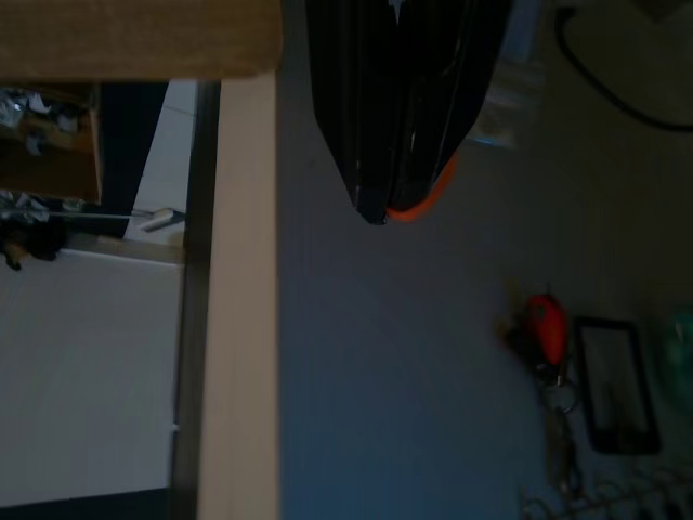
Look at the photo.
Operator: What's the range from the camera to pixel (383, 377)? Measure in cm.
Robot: Roughly 22.6 cm.
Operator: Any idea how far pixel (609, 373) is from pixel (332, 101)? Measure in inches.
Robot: Roughly 12.9 in.
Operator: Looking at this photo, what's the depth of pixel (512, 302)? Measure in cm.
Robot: Roughly 29.2 cm.
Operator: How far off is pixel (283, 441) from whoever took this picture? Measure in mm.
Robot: Roughly 194 mm.
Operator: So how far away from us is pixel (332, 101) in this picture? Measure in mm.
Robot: Roughly 74 mm.
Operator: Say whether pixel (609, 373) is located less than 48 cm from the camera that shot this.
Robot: Yes.
